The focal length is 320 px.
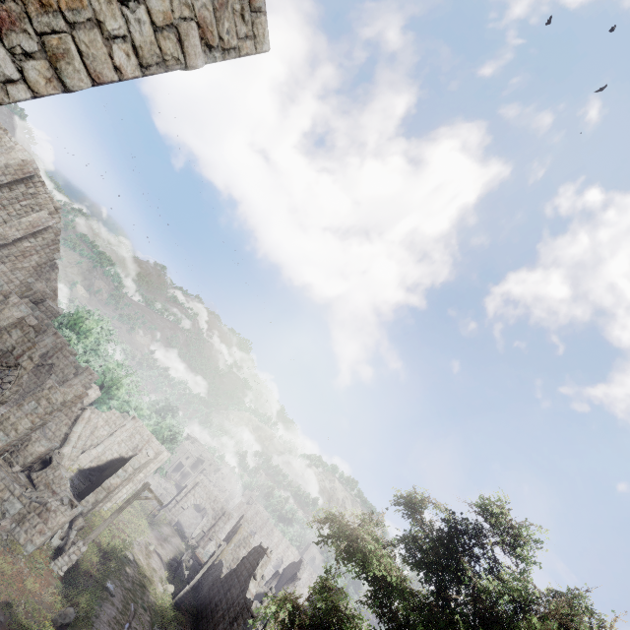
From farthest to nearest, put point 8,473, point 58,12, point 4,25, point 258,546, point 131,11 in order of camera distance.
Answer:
point 258,546 > point 8,473 > point 131,11 > point 58,12 > point 4,25

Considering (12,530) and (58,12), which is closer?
(58,12)

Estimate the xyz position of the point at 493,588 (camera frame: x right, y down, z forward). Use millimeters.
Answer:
(5282, 8076, 9312)

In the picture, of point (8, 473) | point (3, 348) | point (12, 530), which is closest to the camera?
point (12, 530)

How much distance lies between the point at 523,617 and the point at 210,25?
49.8 ft

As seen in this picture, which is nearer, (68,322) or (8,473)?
(8,473)

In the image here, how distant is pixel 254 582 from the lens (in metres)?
22.3

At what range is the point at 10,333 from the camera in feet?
56.1

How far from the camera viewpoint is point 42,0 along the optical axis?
3.29m

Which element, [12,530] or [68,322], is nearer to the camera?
[12,530]

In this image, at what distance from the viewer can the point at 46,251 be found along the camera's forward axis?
28.1 m

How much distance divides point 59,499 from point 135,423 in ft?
63.5

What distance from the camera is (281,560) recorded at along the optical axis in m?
77.1

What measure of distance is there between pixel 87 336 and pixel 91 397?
617 inches

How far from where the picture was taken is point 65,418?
91.4 feet

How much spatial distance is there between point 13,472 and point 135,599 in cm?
1039

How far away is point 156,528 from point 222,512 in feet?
40.1

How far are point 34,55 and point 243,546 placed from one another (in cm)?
4455

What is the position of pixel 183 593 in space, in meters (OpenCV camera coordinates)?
(-9.97, 21.10, 23.91)

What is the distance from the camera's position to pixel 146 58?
13.6ft

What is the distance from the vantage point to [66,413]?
2802 cm

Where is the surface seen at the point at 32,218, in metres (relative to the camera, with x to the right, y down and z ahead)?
(-21.88, -7.52, 24.44)

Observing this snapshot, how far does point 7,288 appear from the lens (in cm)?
1788
